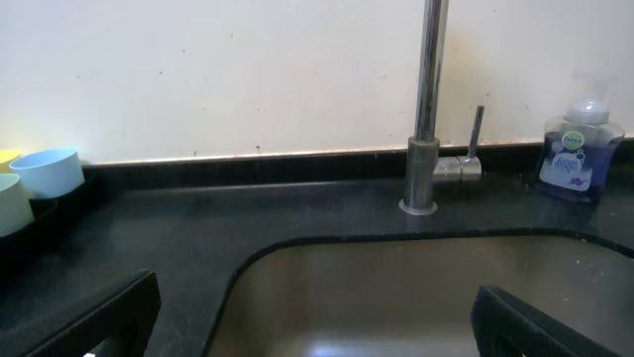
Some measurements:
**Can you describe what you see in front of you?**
A sink set in a dark countertop, with a metal faucet, a bottle of purple soap on the right and some pastel cups on the left, against a pale wall.

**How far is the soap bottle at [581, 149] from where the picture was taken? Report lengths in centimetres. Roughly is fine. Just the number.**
35

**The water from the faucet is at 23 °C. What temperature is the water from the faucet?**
23 °C

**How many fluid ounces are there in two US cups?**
16 fluid ounces

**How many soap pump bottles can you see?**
There is one soap pump bottle.

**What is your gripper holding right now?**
Nothing.

